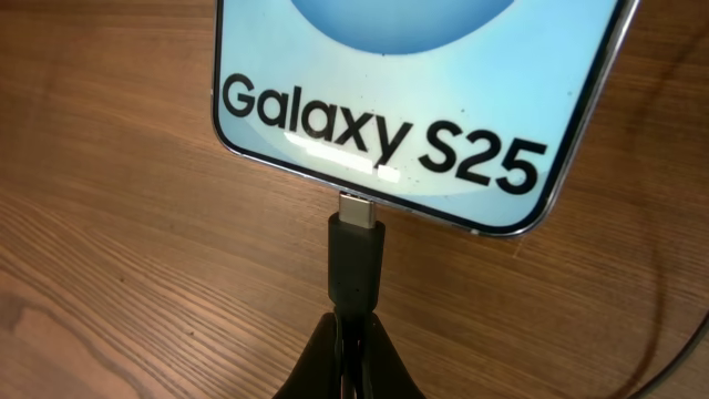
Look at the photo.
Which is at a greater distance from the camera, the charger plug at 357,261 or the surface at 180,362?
surface at 180,362
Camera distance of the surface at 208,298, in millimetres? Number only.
339
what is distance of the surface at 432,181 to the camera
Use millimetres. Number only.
61
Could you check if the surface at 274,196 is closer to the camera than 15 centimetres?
No.
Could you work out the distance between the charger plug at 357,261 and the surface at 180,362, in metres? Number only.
0.337
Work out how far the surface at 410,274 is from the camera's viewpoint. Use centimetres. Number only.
28.2
